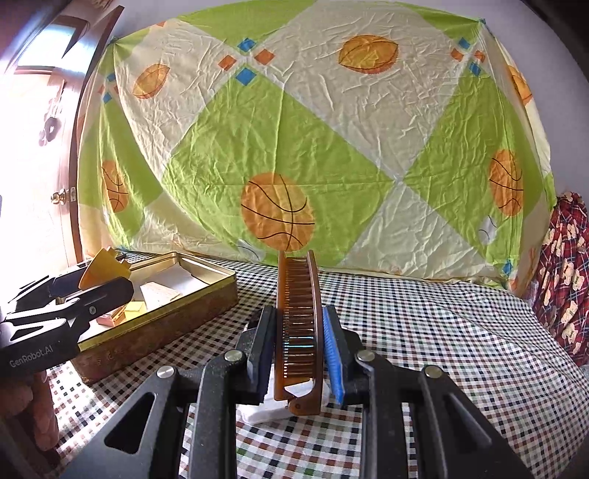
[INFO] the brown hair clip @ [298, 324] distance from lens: 11.3 centimetres
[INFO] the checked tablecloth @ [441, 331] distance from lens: 27.8 centimetres
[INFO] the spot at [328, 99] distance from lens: 37.0 centimetres
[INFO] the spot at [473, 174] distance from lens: 35.7 centimetres
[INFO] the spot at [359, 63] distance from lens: 33.6 centimetres
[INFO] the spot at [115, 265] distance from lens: 12.4 centimetres
